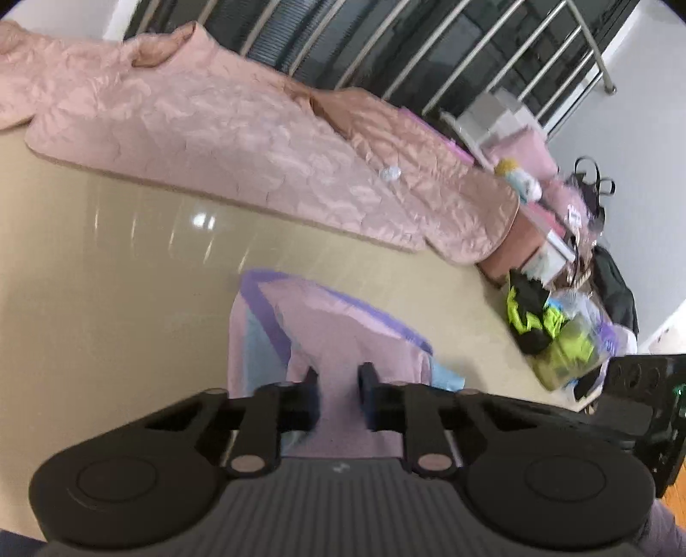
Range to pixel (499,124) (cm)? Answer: Roughly 70.0 cm from the viewpoint.
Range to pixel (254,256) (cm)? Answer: Roughly 24.3 cm from the viewpoint.
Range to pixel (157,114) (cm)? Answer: Roughly 28.9 cm from the viewpoint.
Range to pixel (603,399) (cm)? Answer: Roughly 16.9 cm from the viewpoint.
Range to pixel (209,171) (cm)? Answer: Roughly 27.6 cm from the viewpoint.
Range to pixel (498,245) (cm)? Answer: Roughly 52.9 cm from the viewpoint.
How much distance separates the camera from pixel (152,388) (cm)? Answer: About 13.5 cm from the camera.
